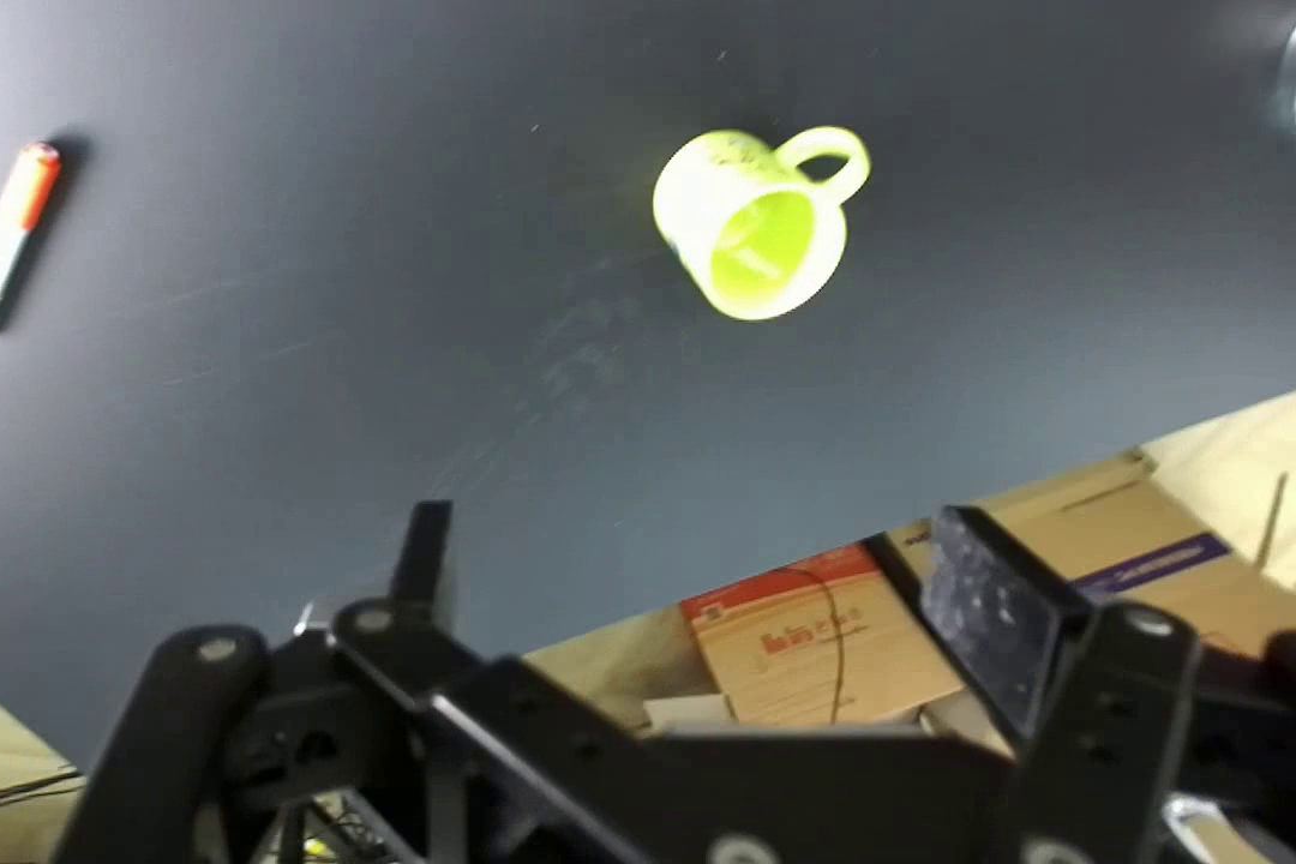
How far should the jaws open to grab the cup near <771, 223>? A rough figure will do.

11cm

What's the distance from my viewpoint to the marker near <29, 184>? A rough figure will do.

49cm

